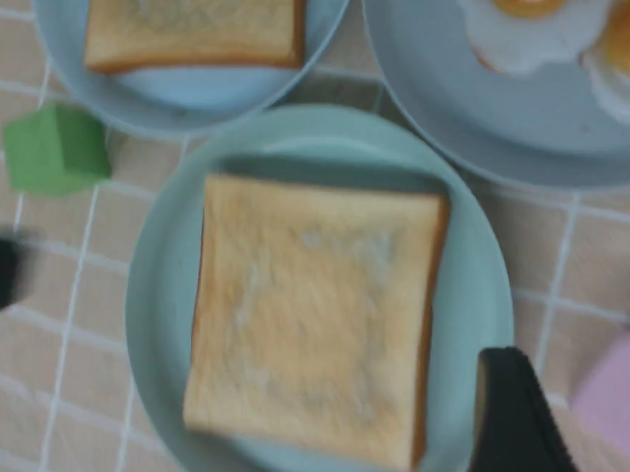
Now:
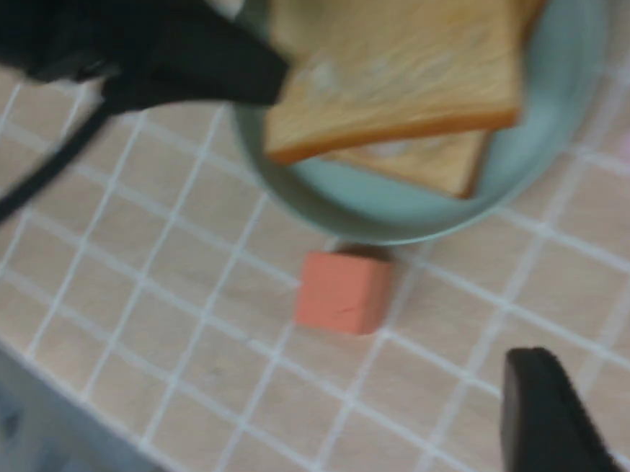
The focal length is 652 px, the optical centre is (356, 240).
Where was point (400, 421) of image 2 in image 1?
out of view
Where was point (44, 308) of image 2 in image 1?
out of view
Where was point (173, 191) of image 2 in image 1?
[106, 464]
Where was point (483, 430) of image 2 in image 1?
out of view
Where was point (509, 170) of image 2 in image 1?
[456, 413]
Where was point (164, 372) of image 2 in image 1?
out of view
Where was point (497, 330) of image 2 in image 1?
out of view
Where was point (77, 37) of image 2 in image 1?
moved
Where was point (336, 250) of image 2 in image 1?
out of view
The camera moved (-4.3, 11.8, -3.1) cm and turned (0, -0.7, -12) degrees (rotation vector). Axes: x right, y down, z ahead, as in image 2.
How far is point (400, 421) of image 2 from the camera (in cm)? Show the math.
Match in image 1: out of view, so can't triangulate
Depth ~ 32.9 cm
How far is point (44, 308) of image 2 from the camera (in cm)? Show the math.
Match in image 1: out of view, so can't triangulate
Depth ~ 40.4 cm
